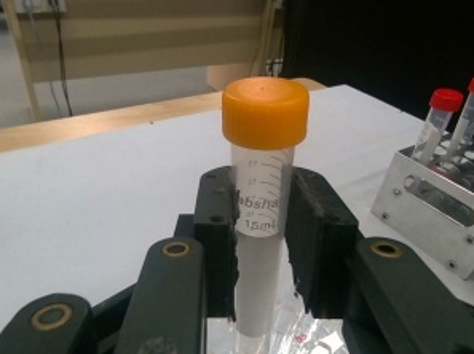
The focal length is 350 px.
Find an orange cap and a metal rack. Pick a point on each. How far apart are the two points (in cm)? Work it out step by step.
Orange cap: at (265, 112), depth: about 7.0 cm
Metal rack: at (444, 216), depth: about 29.3 cm
Difference across the image: about 18.4 cm
Depth difference = 29.3 - 7.0 = 22.3 cm
Total distance = sqrt(difference across the image^2 + depth difference^2) = sqrt(18.4^2 + 22.3^2) = 28.9 cm
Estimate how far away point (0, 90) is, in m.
2.203
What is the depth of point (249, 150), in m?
0.078
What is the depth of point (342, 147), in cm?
46.7
